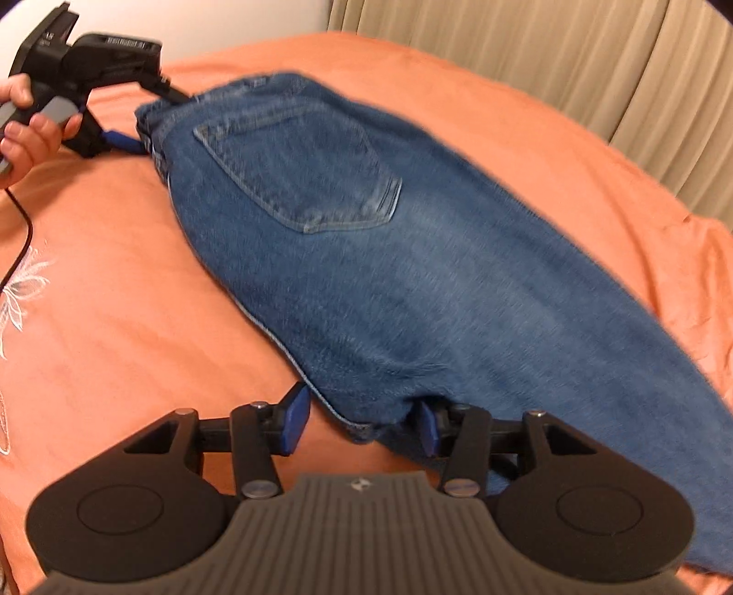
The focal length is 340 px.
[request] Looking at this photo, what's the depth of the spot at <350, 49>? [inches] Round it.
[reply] Somewhere near 21 in.
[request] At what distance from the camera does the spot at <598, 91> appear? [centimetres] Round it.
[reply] I'd estimate 91 cm.
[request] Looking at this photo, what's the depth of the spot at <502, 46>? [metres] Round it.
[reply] Its depth is about 1.00 m.
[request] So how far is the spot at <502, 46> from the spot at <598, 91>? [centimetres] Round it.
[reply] That's roughly 43 cm.
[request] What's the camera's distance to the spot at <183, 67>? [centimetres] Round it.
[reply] About 37 cm from the camera.
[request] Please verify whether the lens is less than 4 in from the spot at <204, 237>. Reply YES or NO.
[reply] NO
